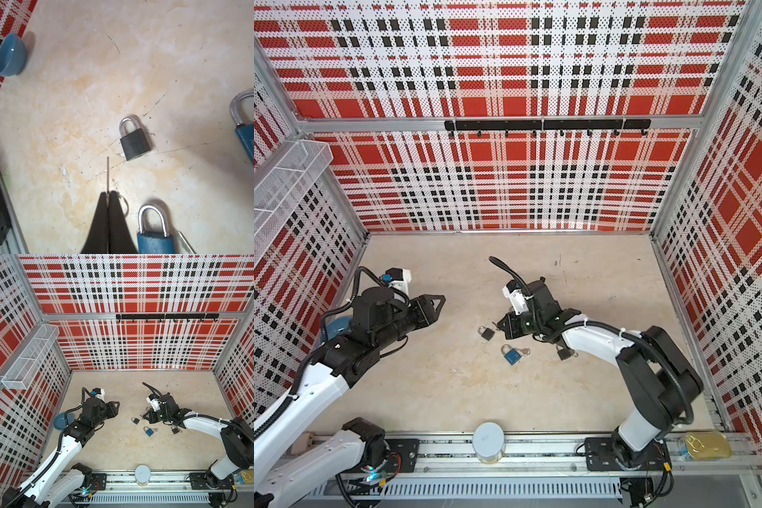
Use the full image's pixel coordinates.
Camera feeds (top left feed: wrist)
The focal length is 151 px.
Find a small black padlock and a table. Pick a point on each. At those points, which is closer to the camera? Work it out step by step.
Small black padlock: at (135, 140), depth ≈ 18.6 cm
Table: at (144, 43), depth ≈ 21.8 cm
Compare the depths: 18.6 < 21.8
Answer: small black padlock
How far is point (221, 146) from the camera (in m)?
0.146
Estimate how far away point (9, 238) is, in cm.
31.1
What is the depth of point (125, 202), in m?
0.189
